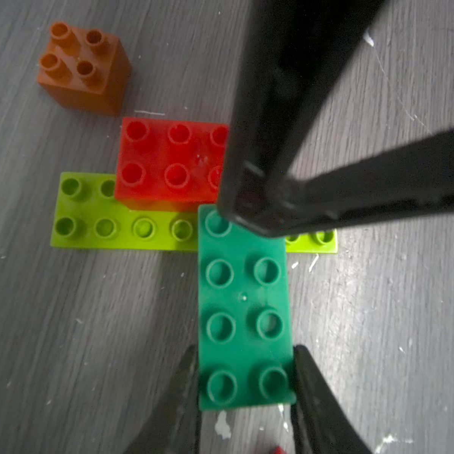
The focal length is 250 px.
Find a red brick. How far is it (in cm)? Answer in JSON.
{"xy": [167, 157], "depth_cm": 9.8}
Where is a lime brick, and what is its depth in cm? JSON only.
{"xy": [109, 228], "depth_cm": 11.0}
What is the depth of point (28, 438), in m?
0.108
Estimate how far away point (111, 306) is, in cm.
12.1
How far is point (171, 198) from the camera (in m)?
0.095
